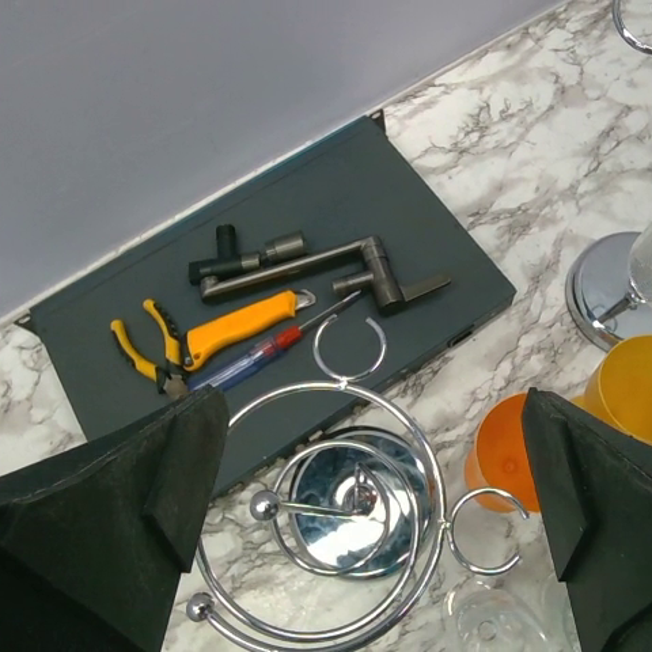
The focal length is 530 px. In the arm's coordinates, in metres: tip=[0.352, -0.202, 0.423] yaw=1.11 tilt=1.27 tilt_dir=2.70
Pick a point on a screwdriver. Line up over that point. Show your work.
Screwdriver: at (270, 349)
Where the gripper would land: (408, 508)
Error right in the image ≈ -0.133 m
Error up in the image ≈ 0.145 m
Image right, in the arm's axes = (cos(yaw), sin(yaw)) = (cos(1.11), sin(1.11)) = (0.445, 0.896)
Image up, in the arm's axes = (-sin(yaw), cos(yaw)) = (-0.896, 0.445)
Move = error right × image right + error up × image up = -0.133 × (0.445, 0.896) + 0.145 × (-0.896, 0.445) = (-0.189, -0.055) m
New position = tip + move = (0.352, -0.202) + (-0.189, -0.055) = (0.163, -0.257) m
Length of the move = √((-0.189)² + (-0.055)²) = 0.197 m
Lined up already (within 0.02 m)? 0.197 ≥ 0.02, so no
